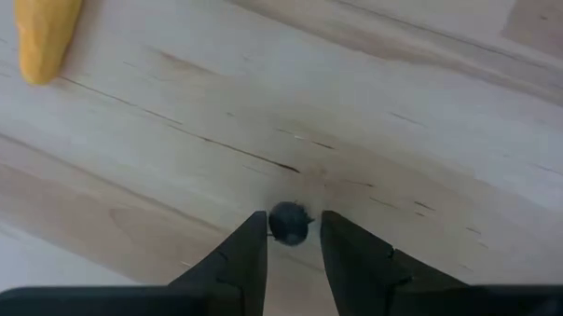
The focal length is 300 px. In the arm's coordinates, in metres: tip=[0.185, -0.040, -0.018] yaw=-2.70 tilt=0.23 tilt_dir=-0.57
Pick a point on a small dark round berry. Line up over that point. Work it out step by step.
Small dark round berry: at (288, 222)
Spot straight below the gripper: (295, 221)
Error right in the image ≈ -0.002 m
Error up in the image ≈ 0.002 m
Image right, in the arm's axes = (cos(yaw), sin(yaw)) = (cos(-2.70), sin(-2.70)) = (-0.904, -0.427)
Image up, in the arm's axes = (-sin(yaw), cos(yaw)) = (0.427, -0.904)
Move = error right · image right + error up · image up = -0.002 · (-0.904, -0.427) + 0.002 · (0.427, -0.904) = (0.003, -0.001) m
New position = tip + move = (0.185, -0.040) + (0.003, -0.001) = (0.188, -0.041) m
Distance to move = √(0.003² + (-0.001)²) = 0.003 m
Lined up to begin with (within 0.02 m)? 0.003 < 0.02, so yes
